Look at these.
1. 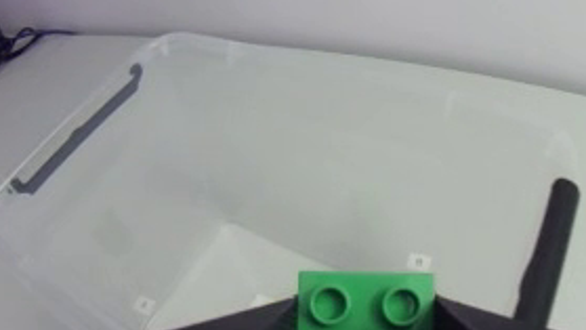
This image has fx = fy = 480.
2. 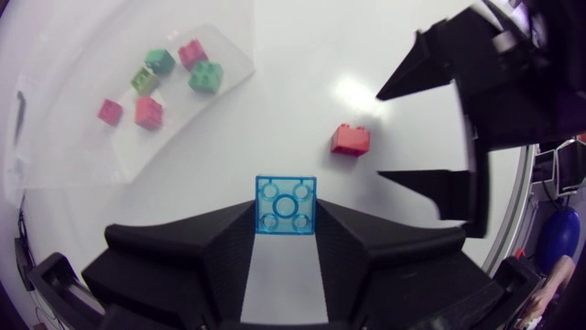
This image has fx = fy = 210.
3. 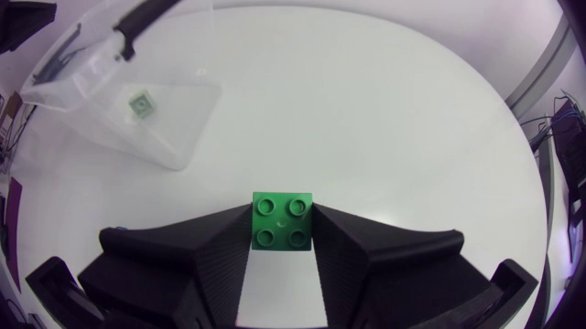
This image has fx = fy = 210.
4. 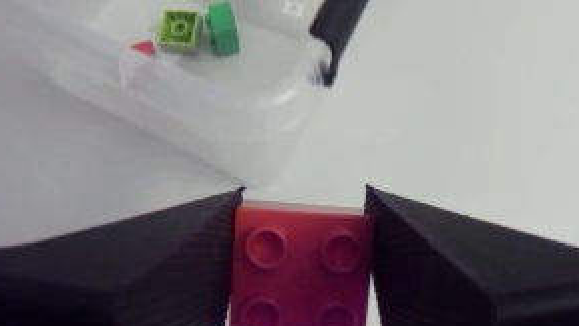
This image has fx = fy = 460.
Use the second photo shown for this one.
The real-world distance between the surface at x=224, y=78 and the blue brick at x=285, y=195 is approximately 154 millimeters.
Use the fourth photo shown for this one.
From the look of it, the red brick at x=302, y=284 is 96 millimeters from the camera.
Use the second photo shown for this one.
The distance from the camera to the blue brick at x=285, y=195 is 108 millimeters.
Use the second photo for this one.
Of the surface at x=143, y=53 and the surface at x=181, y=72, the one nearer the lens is the surface at x=143, y=53.
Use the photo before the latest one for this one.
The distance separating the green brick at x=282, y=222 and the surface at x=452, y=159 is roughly 282 millimeters.
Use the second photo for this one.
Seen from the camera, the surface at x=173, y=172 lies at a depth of 214 millimeters.
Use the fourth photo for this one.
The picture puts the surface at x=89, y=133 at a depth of 353 millimeters.
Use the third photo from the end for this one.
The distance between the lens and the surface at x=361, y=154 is 195 millimeters.
